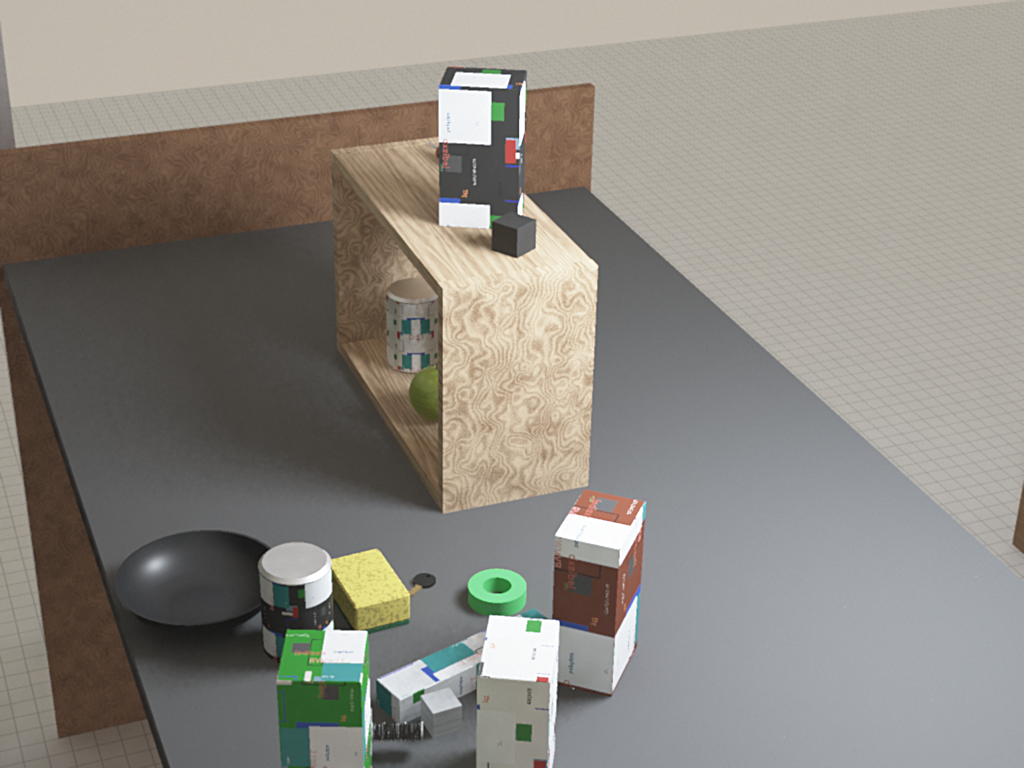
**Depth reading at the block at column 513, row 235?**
The depth of the block at column 513, row 235 is 2.00 meters.

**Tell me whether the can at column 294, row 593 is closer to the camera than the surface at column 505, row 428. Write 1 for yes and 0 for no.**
1

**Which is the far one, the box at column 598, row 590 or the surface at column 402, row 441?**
Between the box at column 598, row 590 and the surface at column 402, row 441, the greater distance from the camera belongs to the surface at column 402, row 441.

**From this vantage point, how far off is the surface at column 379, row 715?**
The z-distance from the camera to the surface at column 379, row 715 is 1.75 meters.

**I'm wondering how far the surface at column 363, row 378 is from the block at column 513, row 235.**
The direct distance between the block at column 513, row 235 and the surface at column 363, row 378 works out to 0.42 meters.

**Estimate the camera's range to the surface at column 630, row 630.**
The surface at column 630, row 630 is at a depth of 1.82 meters.

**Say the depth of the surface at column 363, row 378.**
The camera depth at the surface at column 363, row 378 is 2.34 meters.

